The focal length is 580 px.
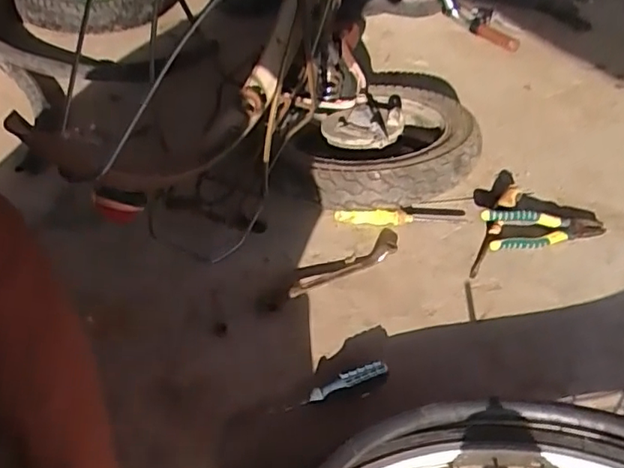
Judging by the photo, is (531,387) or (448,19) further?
(448,19)

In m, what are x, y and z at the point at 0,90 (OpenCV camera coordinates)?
(-0.643, -0.296, 1.183)

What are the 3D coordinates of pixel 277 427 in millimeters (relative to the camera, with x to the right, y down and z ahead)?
(-39, 219, 657)

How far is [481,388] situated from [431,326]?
0.334 ft

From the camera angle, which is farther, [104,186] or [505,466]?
[505,466]

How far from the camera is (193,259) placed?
2.670 ft

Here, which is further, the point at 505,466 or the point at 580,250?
the point at 580,250

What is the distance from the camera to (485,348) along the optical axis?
771 millimetres

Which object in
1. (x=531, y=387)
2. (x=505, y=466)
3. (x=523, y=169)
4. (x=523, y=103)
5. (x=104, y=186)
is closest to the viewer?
(x=104, y=186)

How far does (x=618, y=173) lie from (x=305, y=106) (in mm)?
542

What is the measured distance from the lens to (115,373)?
2.246 feet

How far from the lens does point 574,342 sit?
2.540ft

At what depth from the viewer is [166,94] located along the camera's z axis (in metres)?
1.005

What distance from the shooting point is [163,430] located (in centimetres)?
65.0

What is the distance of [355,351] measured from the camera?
0.740 m

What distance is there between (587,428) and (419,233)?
15.19 inches

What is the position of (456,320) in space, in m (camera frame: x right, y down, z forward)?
(0.196, 0.117, 0.798)

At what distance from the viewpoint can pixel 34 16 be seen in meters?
1.366

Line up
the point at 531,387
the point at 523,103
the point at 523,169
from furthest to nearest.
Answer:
the point at 523,103 > the point at 523,169 > the point at 531,387

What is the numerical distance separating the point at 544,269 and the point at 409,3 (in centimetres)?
100.3

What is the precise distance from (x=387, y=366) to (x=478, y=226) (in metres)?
0.329

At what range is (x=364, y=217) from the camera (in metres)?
0.912

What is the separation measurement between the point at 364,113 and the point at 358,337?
0.363m
